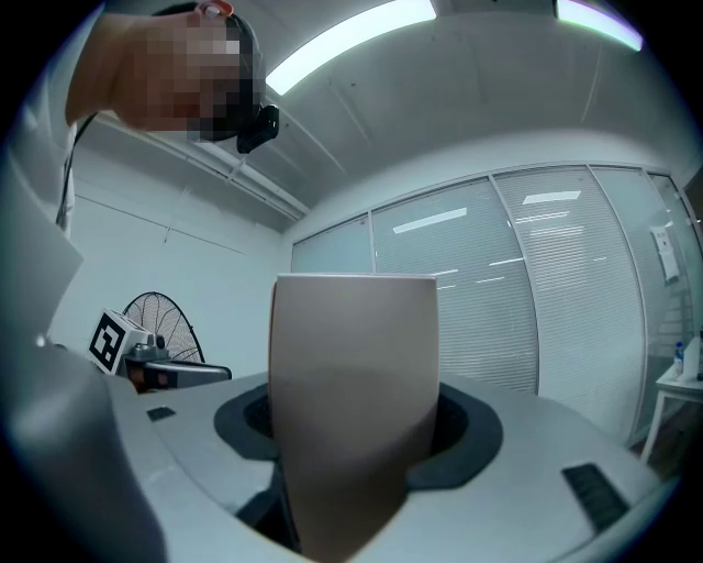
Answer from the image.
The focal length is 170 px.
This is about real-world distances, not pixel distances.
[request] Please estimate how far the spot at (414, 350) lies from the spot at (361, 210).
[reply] 1.68 meters.
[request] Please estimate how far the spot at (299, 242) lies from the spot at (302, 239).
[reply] 0.08 meters.
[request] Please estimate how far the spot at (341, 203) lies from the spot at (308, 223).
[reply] 0.51 meters.
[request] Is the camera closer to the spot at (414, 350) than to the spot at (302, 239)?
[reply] Yes.
